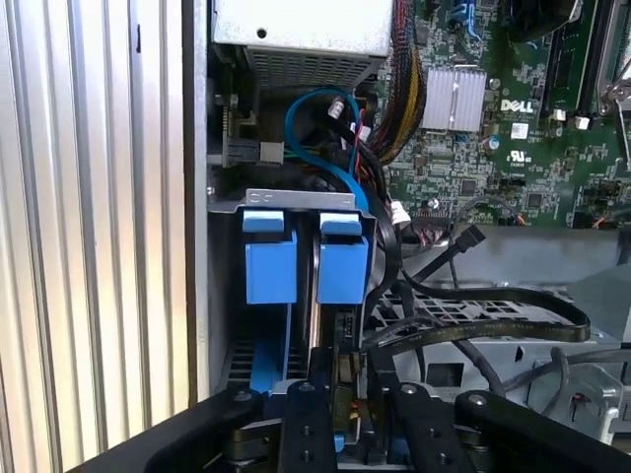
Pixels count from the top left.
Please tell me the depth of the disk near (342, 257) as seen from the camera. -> 163 mm
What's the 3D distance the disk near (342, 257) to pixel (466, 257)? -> 204 mm
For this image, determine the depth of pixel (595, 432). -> 196 mm
